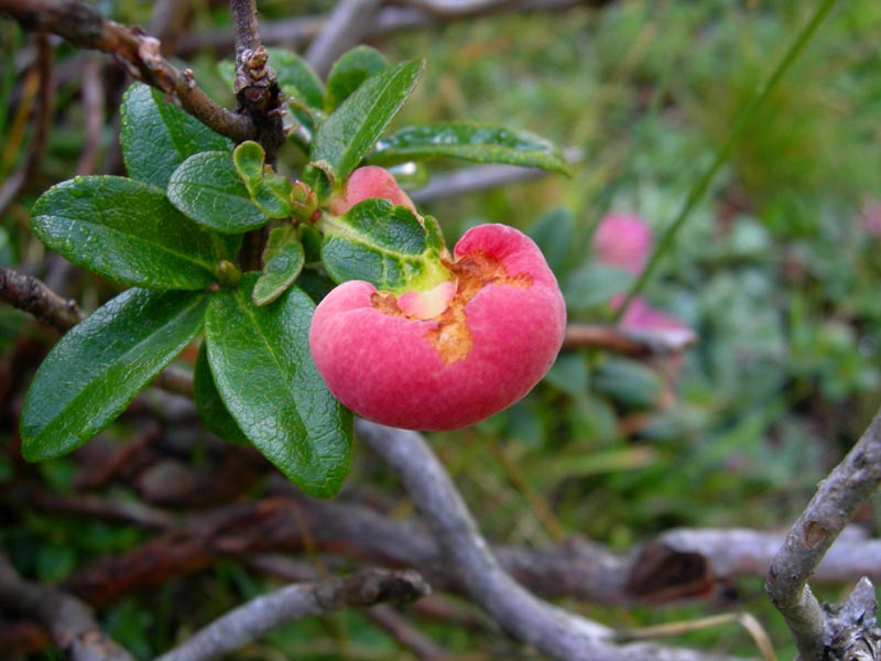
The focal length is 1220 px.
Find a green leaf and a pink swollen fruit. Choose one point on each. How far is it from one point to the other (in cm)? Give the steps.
Green leaf: pixel (278, 386), depth ~ 12.3 cm
Pink swollen fruit: pixel (444, 337), depth ~ 10.9 cm
Difference across the image ~ 1.7 cm
Depth difference = 12.3 - 10.9 = 1.4 cm
Total distance = sqrt(difference across the image**2 + depth difference**2) = sqrt(1.7**2 + 1.4**2) = 2.2 cm
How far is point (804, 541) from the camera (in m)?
0.110
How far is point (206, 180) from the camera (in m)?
0.124
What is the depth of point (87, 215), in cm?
12.4
